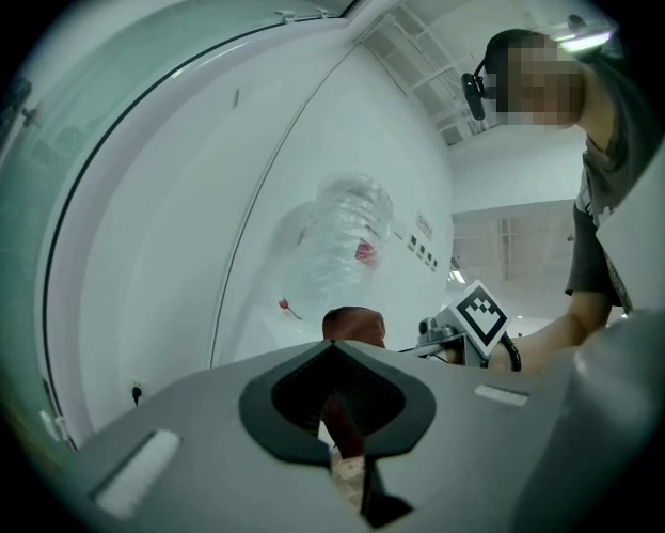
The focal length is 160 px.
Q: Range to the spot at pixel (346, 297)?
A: 39.6 cm
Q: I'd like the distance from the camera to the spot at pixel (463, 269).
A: 428.4 cm
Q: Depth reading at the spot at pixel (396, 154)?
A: 90.4 cm
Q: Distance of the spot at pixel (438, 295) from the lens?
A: 126.9 cm
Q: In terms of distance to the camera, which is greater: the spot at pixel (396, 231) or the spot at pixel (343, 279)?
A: the spot at pixel (396, 231)
